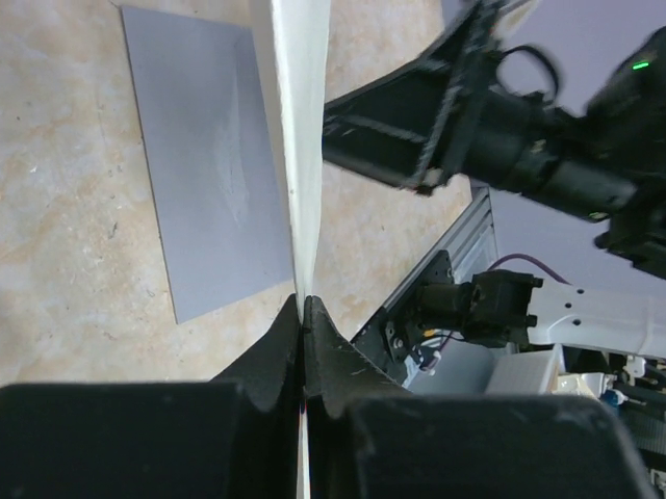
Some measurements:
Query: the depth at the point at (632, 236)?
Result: Roughly 28.7 cm.
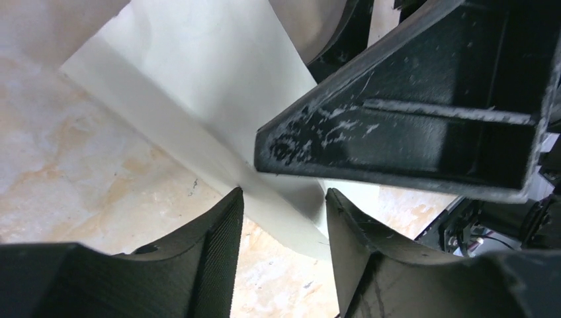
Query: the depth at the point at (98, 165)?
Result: Roughly 14.0 cm.
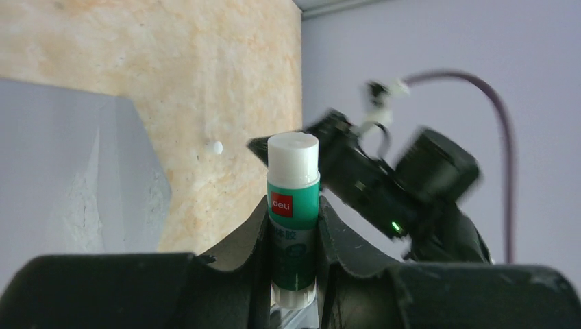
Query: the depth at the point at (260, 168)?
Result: Roughly 58.6 cm.
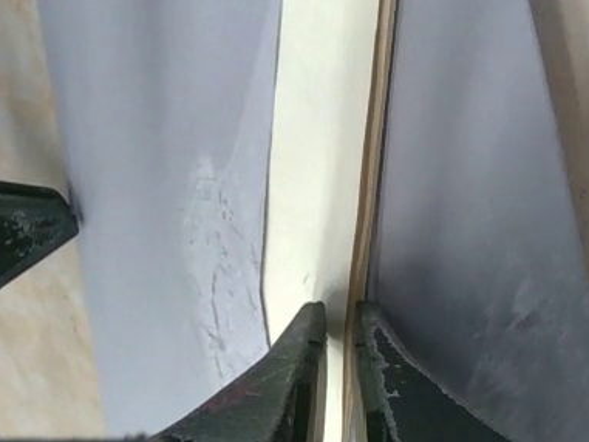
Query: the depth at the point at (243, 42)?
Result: Roughly 14.9 cm.
